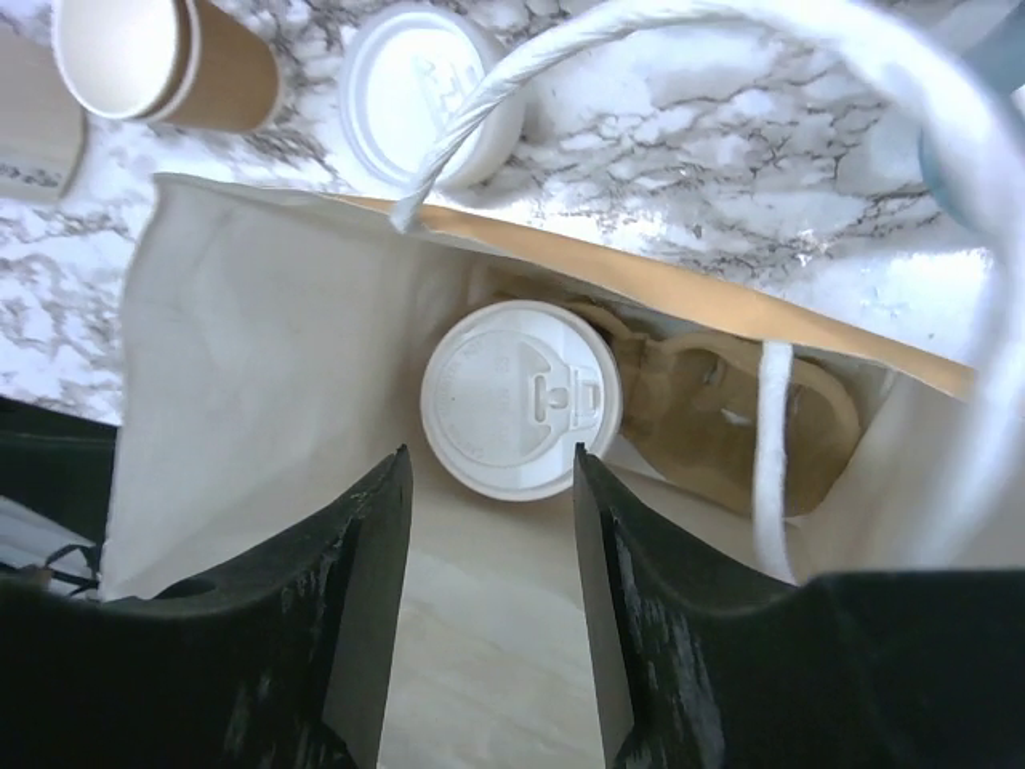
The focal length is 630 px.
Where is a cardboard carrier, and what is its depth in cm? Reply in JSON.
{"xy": [723, 417], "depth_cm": 35.0}
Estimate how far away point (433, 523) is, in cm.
24.6
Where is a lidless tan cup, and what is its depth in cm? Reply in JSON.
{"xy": [136, 58], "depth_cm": 33.4}
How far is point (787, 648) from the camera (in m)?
0.042
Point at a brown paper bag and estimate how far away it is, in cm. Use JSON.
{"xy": [273, 319], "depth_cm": 19.6}
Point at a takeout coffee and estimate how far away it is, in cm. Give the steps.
Location: (522, 401)
Endpoints: (446, 468), (592, 328)
Size in pixels = sqrt((592 - 446)^2 + (468 - 328)^2) = 202 px
Physical size: about 8.8 cm
Depth = focal length * physical size / size in pixels = 630 * 8.8 / 202 = 27.4 cm
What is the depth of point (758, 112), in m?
0.338
